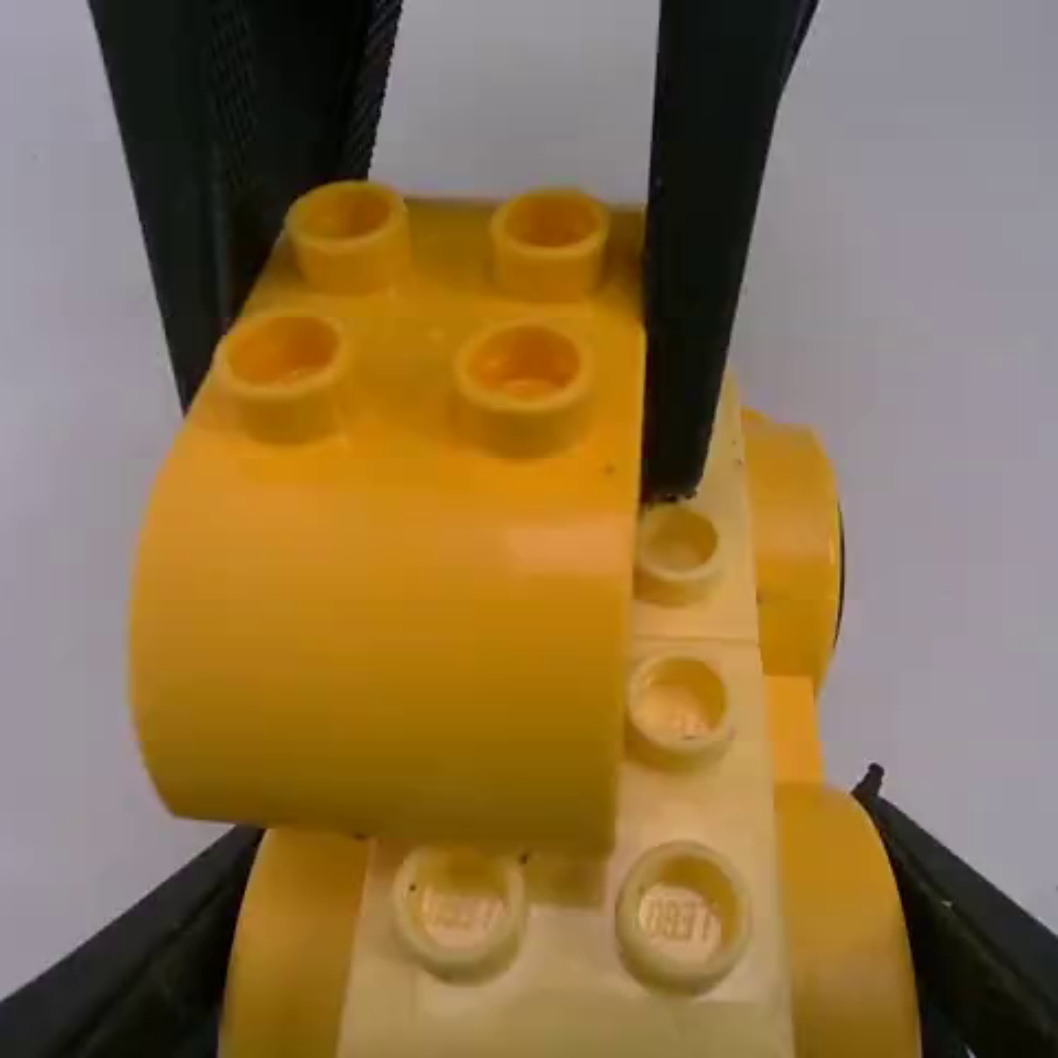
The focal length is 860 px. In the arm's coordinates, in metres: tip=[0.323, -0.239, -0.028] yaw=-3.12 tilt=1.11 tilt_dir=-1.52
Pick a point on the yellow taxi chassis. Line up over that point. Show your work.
Yellow taxi chassis: pixel (567, 1001)
Spot straight below the gripper: (567, 849)
Error right in the picture ≈ 0.002 m
Error up in the picture ≈ -0.020 m
Picture right, in the arm's axes = (cos(yaw), sin(yaw)) = (cos(-3.12), sin(-3.12)) = (-1.000, -0.022)
Picture up, in the arm's axes = (-sin(yaw), cos(yaw)) = (0.022, -1.000)
Move = error right × picture right + error up × picture up = 0.002 × (-1.000, -0.022) + (-0.020) × (0.022, -1.000) = (-0.002, 0.020) m
New position = tip + move = (0.323, -0.239) + (-0.002, 0.020) = (0.321, -0.219) m
Distance to move = √((-0.002)² + 0.020²) = 0.02010 m
Lined up before the move (within 0.02 m)? 0.02010 ≥ 0.02, so no
